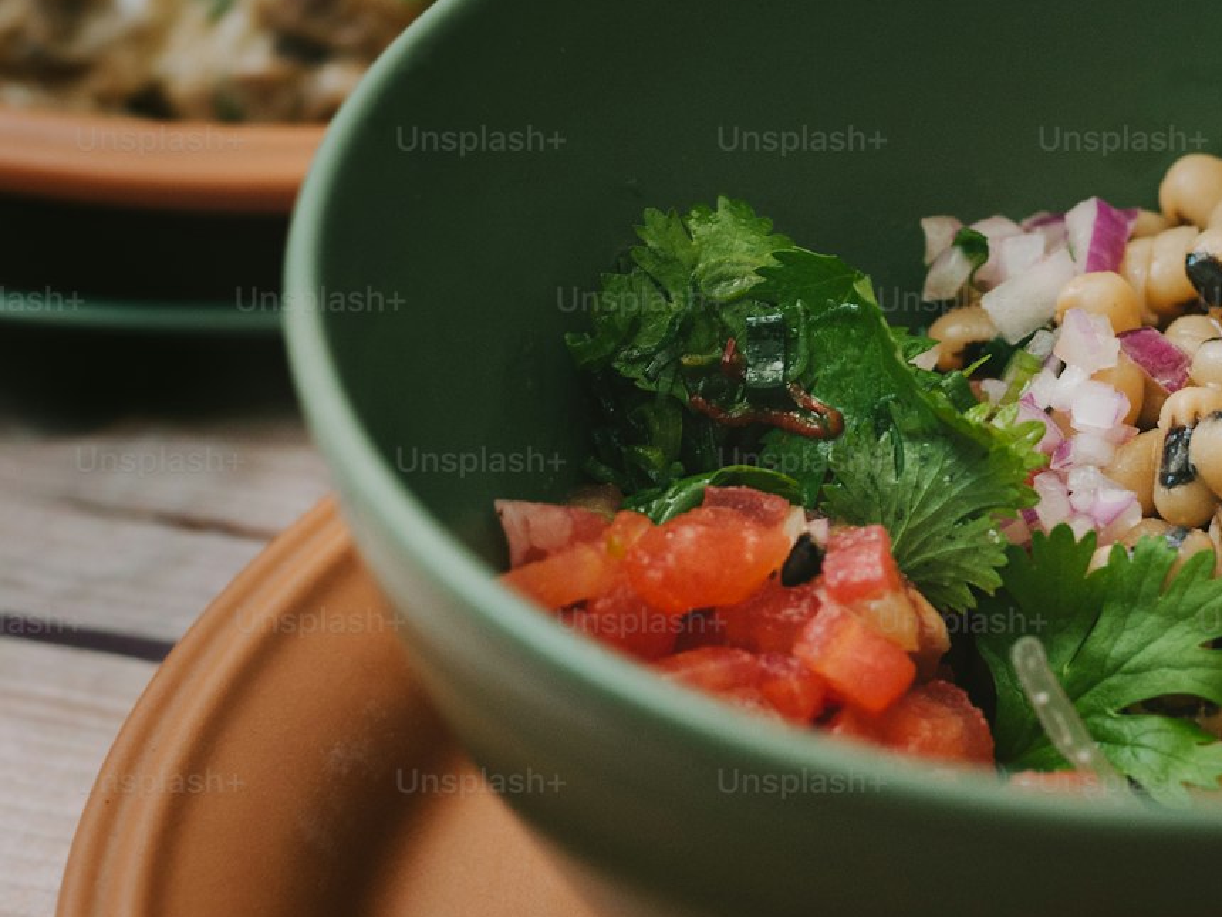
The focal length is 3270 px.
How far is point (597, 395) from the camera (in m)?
0.318
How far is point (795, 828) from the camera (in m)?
0.242
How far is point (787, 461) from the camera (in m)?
0.312
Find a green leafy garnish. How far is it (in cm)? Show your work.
Position in the image: (795, 397)
Edge pixels: (601, 286), (1009, 512)
Size in pixels = sqrt((1009 - 601)**2 + (512 - 286)**2) = 466 px
Actual size ~ 4.5 cm
Depth = focal length * actual size / size in pixels = 3270 * 4.5 / 466 = 31.6 cm
